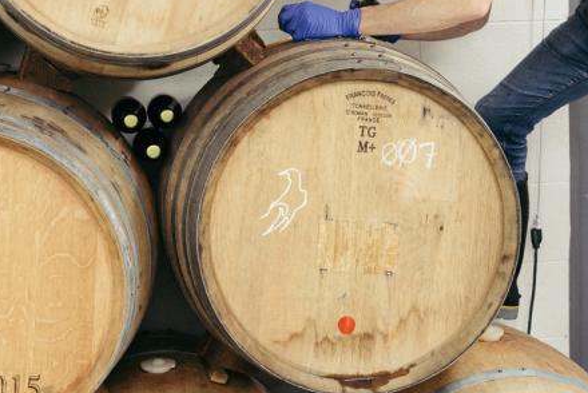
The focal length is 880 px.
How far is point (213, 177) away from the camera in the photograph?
5.36 ft

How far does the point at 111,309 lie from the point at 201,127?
0.45 metres

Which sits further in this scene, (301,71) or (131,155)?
(131,155)

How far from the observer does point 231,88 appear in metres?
1.89

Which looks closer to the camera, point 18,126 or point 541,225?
point 18,126

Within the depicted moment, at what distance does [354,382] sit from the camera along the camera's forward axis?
1.74 meters

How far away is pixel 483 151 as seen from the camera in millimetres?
1712

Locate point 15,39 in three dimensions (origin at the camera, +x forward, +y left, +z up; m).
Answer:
(2.44, 0.78, 0.44)

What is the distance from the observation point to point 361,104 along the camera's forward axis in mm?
1662

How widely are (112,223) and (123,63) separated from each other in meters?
0.33

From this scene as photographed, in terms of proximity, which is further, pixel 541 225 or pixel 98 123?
pixel 541 225

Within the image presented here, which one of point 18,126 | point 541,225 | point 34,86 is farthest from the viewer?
point 541,225

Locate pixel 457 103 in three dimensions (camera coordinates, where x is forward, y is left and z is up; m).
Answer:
(1.67, -0.31, 0.18)

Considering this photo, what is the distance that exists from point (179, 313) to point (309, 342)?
0.95m

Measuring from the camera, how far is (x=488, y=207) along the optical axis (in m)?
1.73

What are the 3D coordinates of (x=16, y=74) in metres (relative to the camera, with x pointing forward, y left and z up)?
(2.05, 0.65, 0.29)

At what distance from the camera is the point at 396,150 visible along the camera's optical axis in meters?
1.68

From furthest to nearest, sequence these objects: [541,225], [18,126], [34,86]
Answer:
[541,225] → [34,86] → [18,126]

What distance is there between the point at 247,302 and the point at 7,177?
0.50 meters

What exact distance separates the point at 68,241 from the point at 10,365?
25 cm

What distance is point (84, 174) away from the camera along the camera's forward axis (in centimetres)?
160

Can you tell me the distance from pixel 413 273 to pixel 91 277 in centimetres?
62

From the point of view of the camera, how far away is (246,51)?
2.00m
